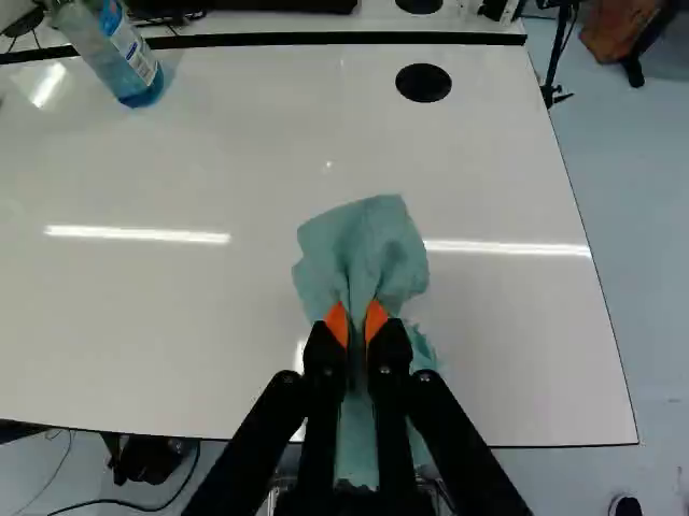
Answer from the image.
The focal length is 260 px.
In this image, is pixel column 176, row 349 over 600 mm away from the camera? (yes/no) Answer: no
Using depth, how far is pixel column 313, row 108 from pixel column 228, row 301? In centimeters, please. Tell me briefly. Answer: As the crow flies, pixel column 313, row 108 to pixel column 228, row 301 is 31.2 cm.
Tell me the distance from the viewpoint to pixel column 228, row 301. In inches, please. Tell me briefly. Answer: The estimated depth of pixel column 228, row 301 from the camera is 11.3 in.
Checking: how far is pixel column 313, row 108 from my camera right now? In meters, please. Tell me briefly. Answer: The distance between the lens and pixel column 313, row 108 is 0.392 m.
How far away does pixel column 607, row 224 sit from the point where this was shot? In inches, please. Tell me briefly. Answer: Looking through the camera, pixel column 607, row 224 is about 46.4 in away.
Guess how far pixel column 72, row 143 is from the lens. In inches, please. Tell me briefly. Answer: The range from the camera to pixel column 72, row 143 is 13.9 in.
